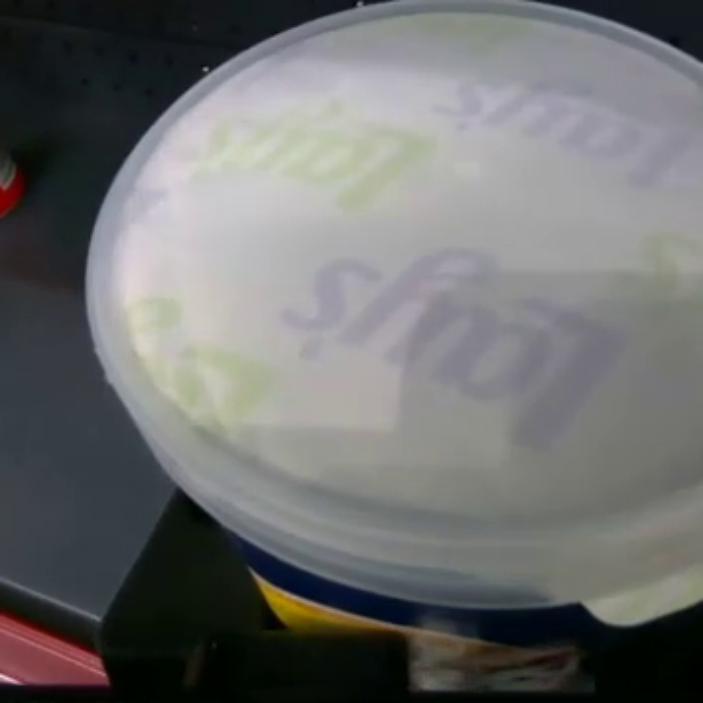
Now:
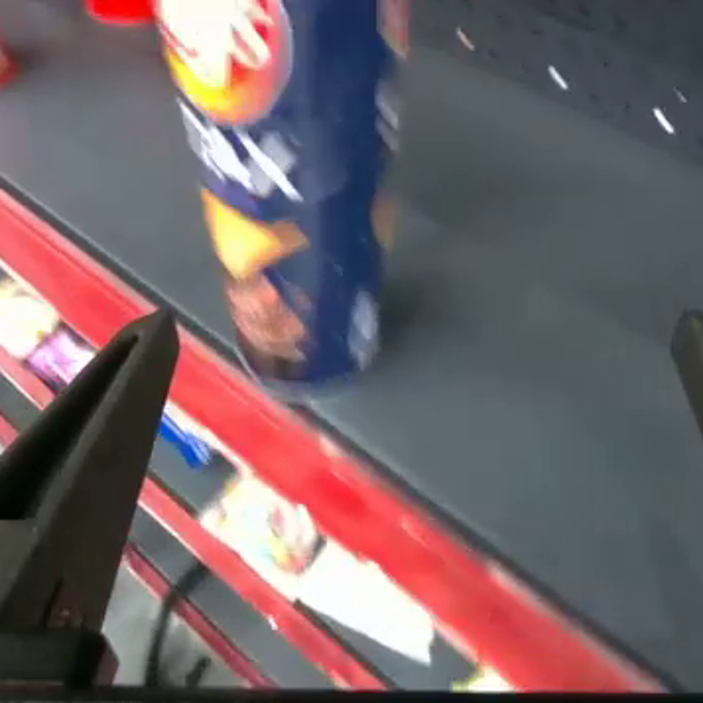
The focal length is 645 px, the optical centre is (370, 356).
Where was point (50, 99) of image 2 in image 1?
out of view
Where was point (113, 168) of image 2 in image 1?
[78, 499]
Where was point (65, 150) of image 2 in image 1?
[1, 492]
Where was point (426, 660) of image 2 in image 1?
out of view
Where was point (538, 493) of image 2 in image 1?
out of view
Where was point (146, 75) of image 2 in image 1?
[61, 325]
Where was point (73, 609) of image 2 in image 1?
on the gripper
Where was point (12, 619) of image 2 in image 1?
on the gripper
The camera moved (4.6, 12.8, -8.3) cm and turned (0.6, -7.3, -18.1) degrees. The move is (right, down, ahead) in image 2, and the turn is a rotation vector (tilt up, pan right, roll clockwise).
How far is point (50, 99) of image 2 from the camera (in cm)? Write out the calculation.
Match in image 1: out of view, so can't triangulate
Depth by eye: about 38.4 cm
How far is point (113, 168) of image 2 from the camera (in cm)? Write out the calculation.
Match in image 1: (78, 499)
Lens distortion: small
With the camera's turn undone = (78, 499) rotated by (-0.6, 7.3, 18.1) degrees = (142, 418)
Parallax in y = 418 - 168 = 250 px
Pixels from centre = 418 - 356 = 62 px
Depth = (focal length * move down - pixels from centre * move ahead) / parallax = (645 * 12.8 - 62 * (-8.3)) / 250 = (8256 - (-514.6)) / 250 = 8770.6 / 250 = 35.1 cm
